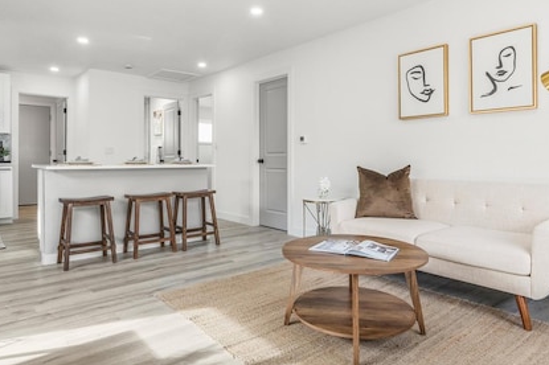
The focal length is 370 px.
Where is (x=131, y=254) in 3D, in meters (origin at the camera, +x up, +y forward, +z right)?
(-0.77, 4.11, -1.53)

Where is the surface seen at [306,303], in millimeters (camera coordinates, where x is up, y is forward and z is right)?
(-736, 2334, 196)

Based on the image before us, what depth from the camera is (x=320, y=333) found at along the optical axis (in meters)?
2.24

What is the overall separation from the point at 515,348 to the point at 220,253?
281 centimetres

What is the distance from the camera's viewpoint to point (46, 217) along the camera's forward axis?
12.2 ft

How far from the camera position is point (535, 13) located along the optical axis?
2830 mm

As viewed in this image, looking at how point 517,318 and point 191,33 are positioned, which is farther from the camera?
point 191,33

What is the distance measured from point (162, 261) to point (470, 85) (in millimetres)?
3343

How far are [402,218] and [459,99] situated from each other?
1199 mm

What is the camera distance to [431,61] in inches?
137

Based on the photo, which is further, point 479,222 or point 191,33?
point 191,33

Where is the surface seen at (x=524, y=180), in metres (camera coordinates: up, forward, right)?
(0.02, 2.95, 1.99)

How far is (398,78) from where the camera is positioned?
12.3ft

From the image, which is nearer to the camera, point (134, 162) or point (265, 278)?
point (265, 278)

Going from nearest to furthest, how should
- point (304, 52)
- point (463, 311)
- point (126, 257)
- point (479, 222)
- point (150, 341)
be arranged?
1. point (150, 341)
2. point (463, 311)
3. point (479, 222)
4. point (126, 257)
5. point (304, 52)

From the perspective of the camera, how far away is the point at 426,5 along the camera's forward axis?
11.5ft

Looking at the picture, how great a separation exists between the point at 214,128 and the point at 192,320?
4.44 m

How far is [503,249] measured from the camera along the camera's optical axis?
2329 mm

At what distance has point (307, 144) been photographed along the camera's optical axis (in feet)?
15.8

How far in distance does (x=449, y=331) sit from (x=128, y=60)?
547cm

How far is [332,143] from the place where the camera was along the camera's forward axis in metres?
4.48

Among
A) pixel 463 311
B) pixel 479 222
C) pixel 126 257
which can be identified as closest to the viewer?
pixel 463 311

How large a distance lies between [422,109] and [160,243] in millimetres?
3194
